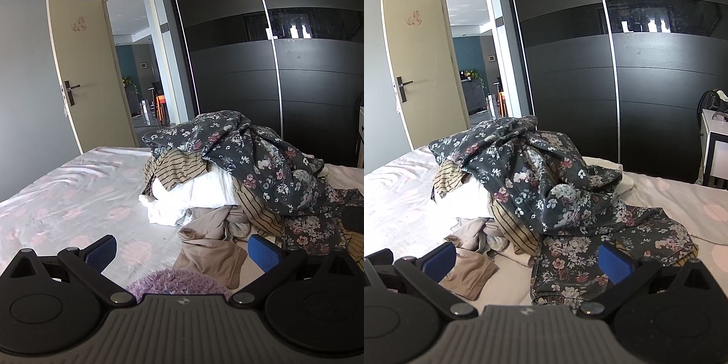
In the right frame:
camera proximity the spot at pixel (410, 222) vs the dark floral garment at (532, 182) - The dark floral garment at (532, 182)
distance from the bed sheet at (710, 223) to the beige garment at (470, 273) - 21 inches
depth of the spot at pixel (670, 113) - 49 inches
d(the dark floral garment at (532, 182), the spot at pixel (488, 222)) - 5 inches
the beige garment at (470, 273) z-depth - 15 inches
